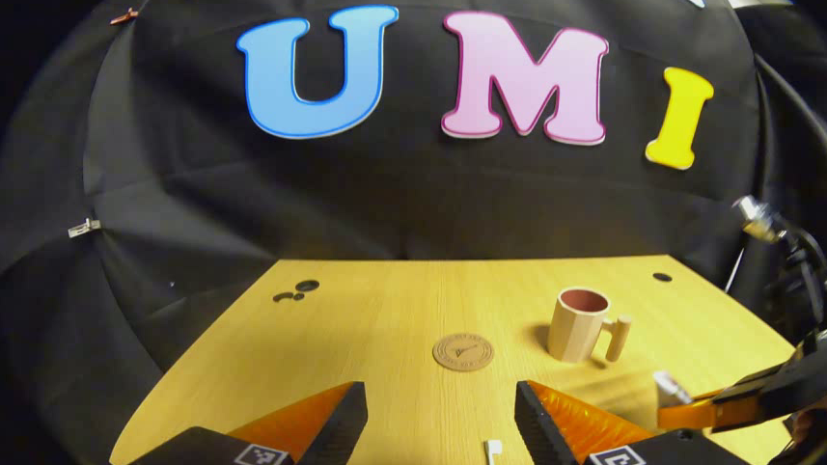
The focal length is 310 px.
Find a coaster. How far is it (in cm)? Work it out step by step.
Pixel: (460, 350)
Endpoints: (432, 352), (492, 352)
Span in the image = 492 − 432 = 60 px
Physical span ≈ 8.8 cm
Distance = focal length × physical span ÷ span in the image = 310 × 8.8 ÷ 60 = 45.5 cm
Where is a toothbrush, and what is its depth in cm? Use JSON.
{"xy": [490, 444], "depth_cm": 27.0}
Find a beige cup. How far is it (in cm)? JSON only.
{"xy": [576, 326], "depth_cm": 37.1}
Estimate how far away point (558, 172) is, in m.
0.602
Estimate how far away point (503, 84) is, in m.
0.496
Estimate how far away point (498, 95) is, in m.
0.508
